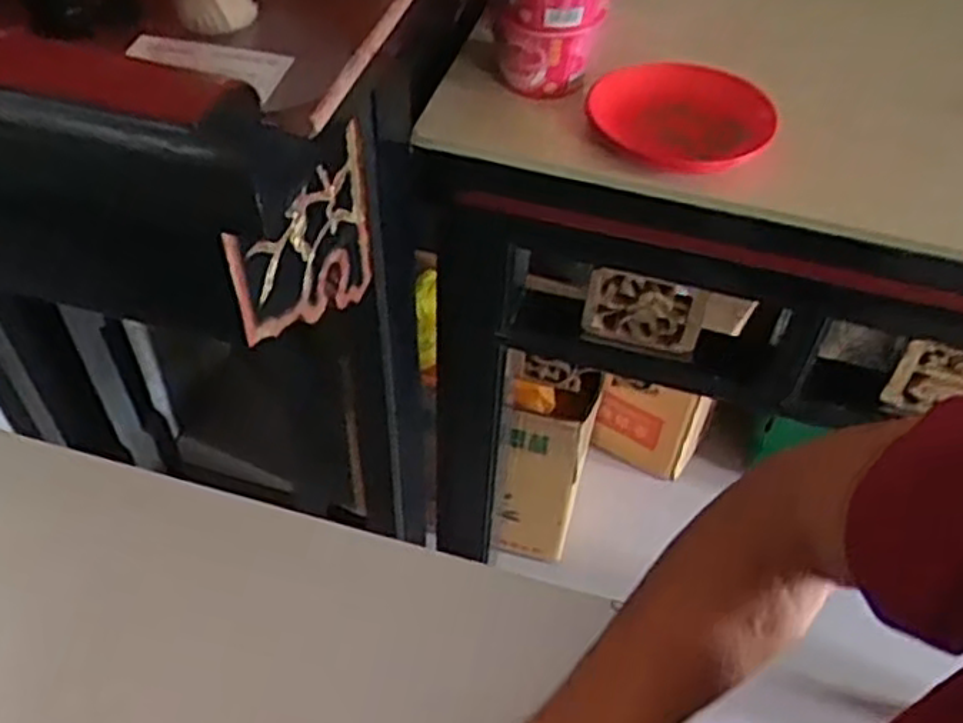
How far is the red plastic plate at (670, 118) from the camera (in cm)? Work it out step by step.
Opposite edges: (584, 103), (777, 131)
True size ≈ 15.6 cm
Size in pixels = √((777 - 584)² + (131 - 103)²) = 195 px
Focal length ≈ 900 px
Depth = focal length · true size / size in pixels = 900 · 15.6 / 195 = 72.0 cm
